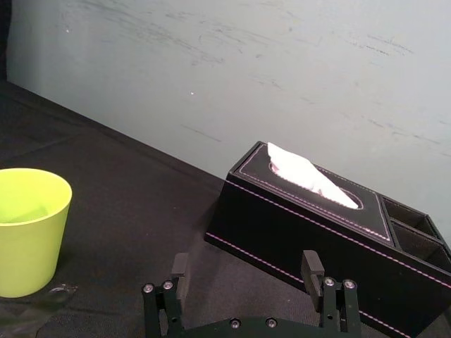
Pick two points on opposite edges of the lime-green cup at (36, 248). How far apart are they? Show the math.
True span ≈ 9.4 cm
Endpoints: (36, 169), (36, 291)
Apparent span = 291 − 169 = 122 px
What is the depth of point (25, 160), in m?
0.342
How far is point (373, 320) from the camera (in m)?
0.282
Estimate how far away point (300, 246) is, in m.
0.280
